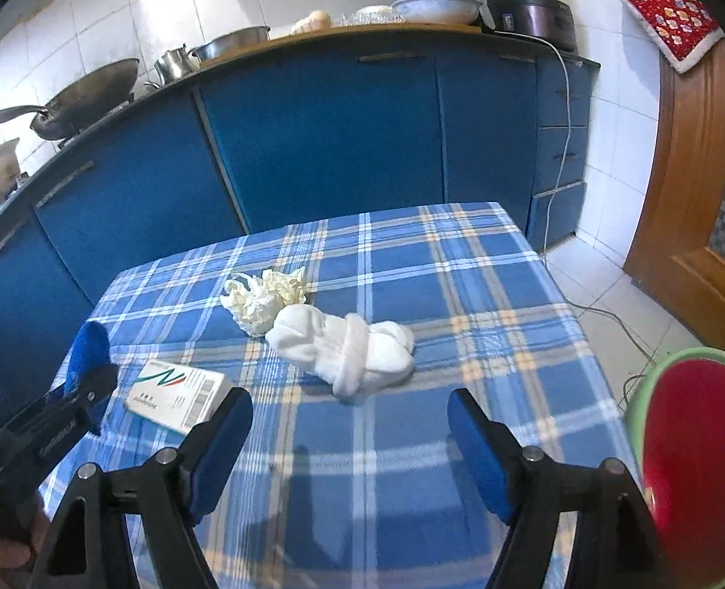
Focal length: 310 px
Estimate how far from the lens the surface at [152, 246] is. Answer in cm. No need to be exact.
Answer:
Somewhere near 48 centimeters.
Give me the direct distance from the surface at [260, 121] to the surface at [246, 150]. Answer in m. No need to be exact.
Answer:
roughly 0.06 meters
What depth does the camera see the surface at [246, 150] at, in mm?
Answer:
Roughly 473 millimeters.
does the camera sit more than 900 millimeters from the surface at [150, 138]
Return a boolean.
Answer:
false
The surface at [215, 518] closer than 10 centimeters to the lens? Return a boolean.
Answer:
false
